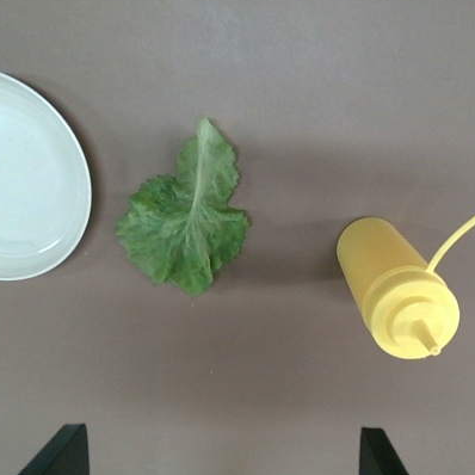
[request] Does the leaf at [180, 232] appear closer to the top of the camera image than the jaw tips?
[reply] yes
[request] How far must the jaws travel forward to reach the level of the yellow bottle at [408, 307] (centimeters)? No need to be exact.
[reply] 15 cm
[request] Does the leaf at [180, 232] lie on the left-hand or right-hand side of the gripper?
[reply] left
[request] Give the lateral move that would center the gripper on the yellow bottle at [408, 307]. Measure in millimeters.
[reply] 112 mm to the right
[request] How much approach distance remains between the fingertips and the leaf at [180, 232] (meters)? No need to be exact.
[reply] 0.30 m
